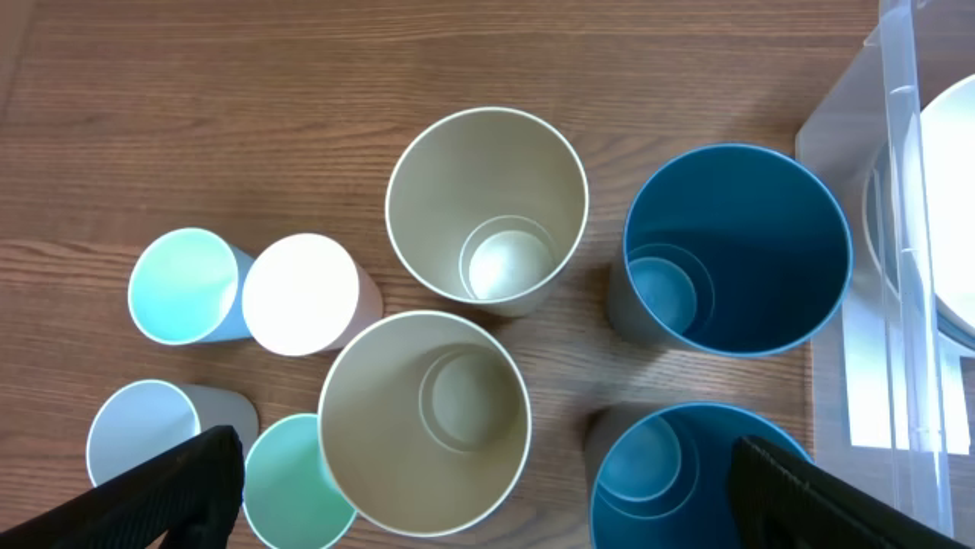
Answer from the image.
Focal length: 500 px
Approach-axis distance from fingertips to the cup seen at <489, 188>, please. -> 23.2 centimeters
